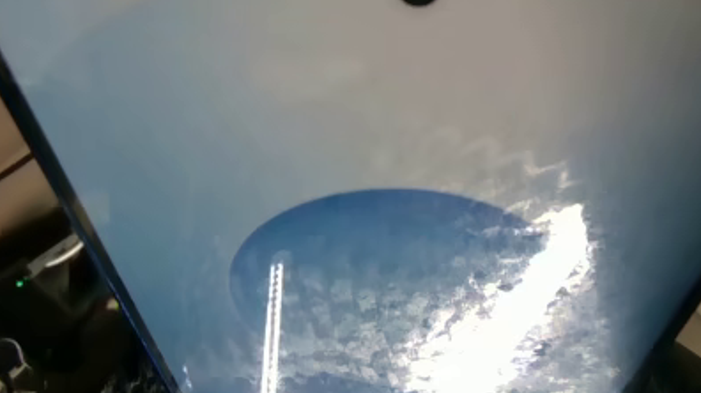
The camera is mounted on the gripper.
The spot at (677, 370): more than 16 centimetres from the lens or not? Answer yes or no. No.
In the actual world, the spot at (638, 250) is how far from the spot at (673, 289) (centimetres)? 0.9
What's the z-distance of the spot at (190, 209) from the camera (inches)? 2.6
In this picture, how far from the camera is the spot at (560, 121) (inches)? 2.1
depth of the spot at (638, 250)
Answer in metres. 0.064
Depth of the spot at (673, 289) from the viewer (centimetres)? 6.7
